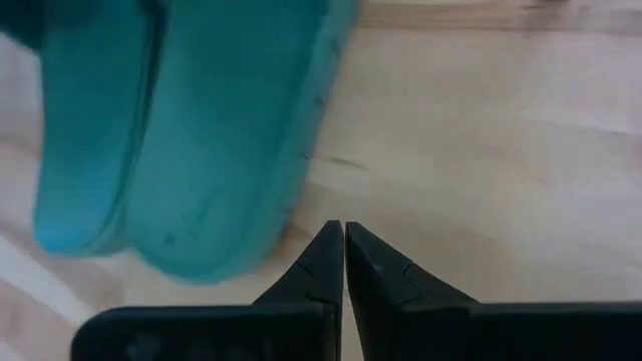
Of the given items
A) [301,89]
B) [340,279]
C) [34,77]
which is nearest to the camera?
[340,279]

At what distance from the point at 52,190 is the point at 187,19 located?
14.8 cm

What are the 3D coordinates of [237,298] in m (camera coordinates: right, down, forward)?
(-0.044, 0.062, 0.174)

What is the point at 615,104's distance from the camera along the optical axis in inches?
4.59

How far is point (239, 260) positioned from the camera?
0.540 feet

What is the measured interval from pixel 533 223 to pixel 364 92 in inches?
3.47

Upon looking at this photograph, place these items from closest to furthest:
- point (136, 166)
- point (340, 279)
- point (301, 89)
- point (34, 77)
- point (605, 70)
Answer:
1. point (340, 279)
2. point (605, 70)
3. point (301, 89)
4. point (136, 166)
5. point (34, 77)

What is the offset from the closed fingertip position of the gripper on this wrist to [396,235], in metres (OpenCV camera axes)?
(0.023, 0.005, 0.033)

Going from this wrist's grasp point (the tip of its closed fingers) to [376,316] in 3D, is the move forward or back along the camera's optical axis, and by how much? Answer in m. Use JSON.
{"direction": "back", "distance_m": 0.036}

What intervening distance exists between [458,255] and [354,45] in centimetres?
10.6

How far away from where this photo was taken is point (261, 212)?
0.17 metres

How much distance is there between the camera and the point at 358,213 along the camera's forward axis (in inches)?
5.88

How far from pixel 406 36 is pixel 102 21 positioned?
0.20m

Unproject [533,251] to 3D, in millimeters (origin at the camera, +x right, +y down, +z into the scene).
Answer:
(81, 26, 122)

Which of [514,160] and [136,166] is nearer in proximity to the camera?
[514,160]

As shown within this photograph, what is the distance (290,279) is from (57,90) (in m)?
0.26

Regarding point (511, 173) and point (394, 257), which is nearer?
point (394, 257)

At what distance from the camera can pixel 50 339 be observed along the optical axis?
9.01 inches

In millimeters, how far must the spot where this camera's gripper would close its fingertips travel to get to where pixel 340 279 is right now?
41

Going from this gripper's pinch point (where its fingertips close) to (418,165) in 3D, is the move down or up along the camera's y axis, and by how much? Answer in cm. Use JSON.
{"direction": "up", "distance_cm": 2.5}

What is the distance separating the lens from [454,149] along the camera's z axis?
136 millimetres

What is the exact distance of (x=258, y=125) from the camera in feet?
0.55

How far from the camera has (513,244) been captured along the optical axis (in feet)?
0.41

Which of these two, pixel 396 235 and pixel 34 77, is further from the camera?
pixel 34 77

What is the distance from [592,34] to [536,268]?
0.296 ft

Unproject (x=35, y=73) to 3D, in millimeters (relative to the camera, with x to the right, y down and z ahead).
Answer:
(-229, -87, 262)

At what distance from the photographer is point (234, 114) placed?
174 millimetres
